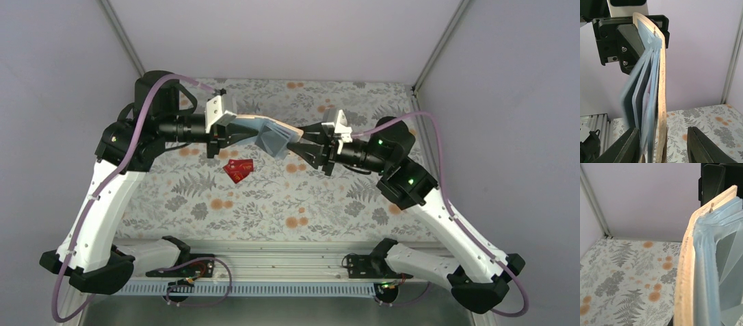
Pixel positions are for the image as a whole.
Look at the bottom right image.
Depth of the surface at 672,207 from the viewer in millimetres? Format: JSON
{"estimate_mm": 831}
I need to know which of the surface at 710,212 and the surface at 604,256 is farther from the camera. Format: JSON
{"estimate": "surface at 604,256"}
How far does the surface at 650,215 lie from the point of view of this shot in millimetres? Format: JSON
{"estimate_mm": 893}
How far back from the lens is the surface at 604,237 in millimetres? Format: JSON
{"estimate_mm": 1011}
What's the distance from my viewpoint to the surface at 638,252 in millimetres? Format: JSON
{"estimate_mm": 849}
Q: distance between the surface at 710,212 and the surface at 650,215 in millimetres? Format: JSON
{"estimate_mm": 814}
